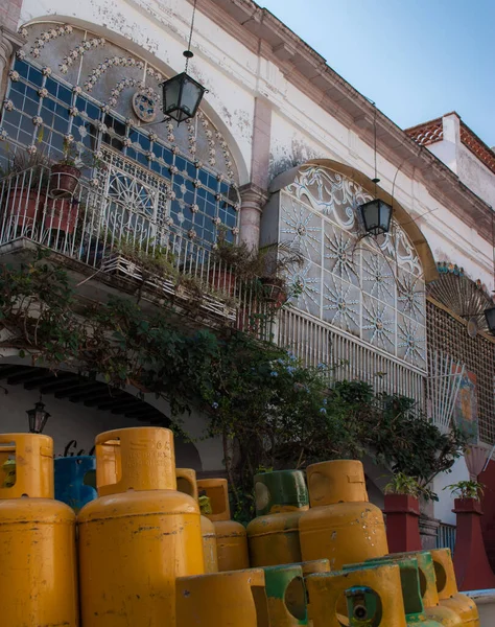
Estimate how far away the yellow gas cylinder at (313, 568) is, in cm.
360.7
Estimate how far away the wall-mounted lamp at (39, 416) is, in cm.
861.7
